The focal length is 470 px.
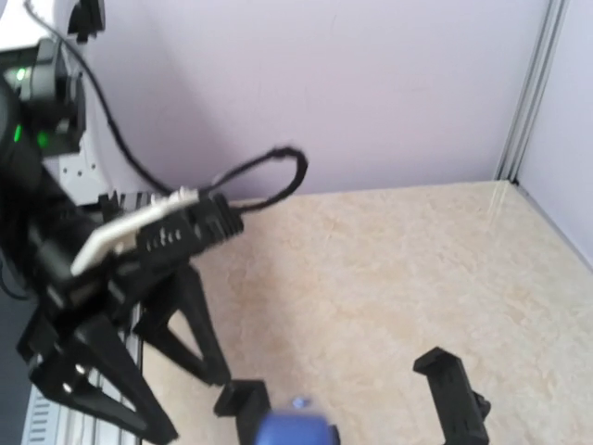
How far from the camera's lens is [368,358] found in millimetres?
571

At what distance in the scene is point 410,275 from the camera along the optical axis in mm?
690

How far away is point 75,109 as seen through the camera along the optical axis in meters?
0.300

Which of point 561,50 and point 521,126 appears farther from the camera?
point 521,126

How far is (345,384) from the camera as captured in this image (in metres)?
0.540

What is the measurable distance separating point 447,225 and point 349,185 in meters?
0.214

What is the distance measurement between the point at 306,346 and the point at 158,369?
0.602ft

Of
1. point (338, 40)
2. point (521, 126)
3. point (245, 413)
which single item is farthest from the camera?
point (521, 126)

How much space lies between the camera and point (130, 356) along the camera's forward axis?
0.776 ft

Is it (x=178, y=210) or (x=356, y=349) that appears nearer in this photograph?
(x=178, y=210)

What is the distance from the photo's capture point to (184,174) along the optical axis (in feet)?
2.720

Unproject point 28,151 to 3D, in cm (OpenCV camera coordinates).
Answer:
(-14.6, -3.9, 24.0)

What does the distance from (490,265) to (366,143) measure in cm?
31.8

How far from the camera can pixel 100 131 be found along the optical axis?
0.748 meters

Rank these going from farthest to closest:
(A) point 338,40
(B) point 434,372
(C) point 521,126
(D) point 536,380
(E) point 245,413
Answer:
(C) point 521,126 > (A) point 338,40 > (D) point 536,380 > (B) point 434,372 > (E) point 245,413

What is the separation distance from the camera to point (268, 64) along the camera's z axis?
73.7 cm

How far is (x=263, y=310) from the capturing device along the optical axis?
0.628 meters

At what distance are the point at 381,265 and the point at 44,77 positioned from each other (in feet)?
1.771

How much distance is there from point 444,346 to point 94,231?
0.474 metres

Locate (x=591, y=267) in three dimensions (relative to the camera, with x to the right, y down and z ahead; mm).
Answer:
(516, 77, 731)

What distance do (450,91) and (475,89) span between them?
0.178 ft

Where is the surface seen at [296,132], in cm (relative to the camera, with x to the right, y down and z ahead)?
(0.9, -16.0, 82.4)

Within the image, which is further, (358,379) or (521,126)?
(521,126)
